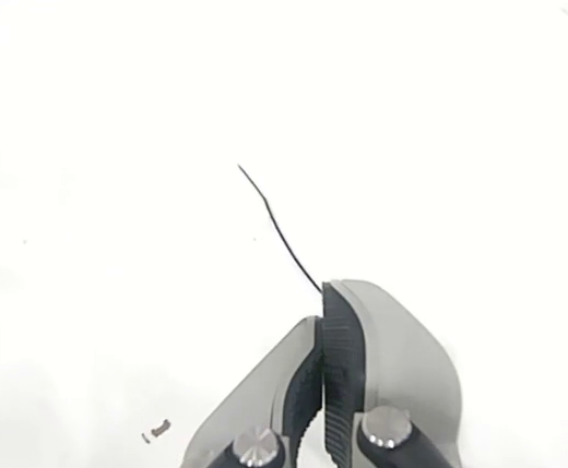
Operator: Is it the case that the spot at [389, 366] lies farther from the camera than the spot at [45, 158]? (Y/N)
Robot: N
Operator: Tell me the distance from the viewpoint to the spot at [351, 10]. Give it in metres.
Robot: 0.201
Operator: Depth reading at the spot at [503, 177] (metres)?
Robot: 0.164
Operator: Depth to the spot at [421, 236], please. Give it in metres.
Robot: 0.166
Operator: the depth at the spot at [495, 379] (metres)?
Robot: 0.145
Operator: The spot at [375, 39] — depth (metres)?
Robot: 0.194
